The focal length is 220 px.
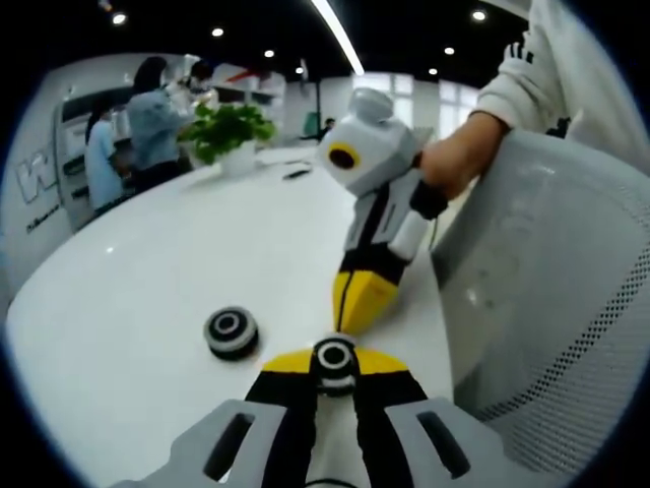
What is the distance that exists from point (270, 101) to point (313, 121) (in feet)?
8.543

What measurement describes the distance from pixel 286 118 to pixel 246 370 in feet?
18.025

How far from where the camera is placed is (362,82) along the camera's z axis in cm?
397.2

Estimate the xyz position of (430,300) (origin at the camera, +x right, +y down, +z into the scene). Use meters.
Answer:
(0.094, 0.048, 0.184)

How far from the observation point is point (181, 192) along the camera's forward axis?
0.605m

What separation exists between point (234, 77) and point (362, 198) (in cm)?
428.7

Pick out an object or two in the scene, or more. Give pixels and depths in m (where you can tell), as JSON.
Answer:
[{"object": "mesh chair", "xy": [548, 305]}, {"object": "metal wheel", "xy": [334, 354], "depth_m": 0.125}]

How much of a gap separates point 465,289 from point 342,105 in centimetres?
536.9

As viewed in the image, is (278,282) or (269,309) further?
(278,282)

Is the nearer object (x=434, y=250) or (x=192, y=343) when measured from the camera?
(x=192, y=343)

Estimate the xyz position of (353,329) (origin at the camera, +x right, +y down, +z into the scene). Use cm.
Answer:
(1.6, 5.6, 14.2)

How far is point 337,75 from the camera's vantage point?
3988 mm

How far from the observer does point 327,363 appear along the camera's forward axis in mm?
117

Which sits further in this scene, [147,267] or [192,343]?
[147,267]

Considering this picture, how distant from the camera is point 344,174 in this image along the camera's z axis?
17.9cm

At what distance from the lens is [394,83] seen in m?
3.797

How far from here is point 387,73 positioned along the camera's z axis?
3.706 metres

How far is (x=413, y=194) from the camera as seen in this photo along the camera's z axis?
142 millimetres
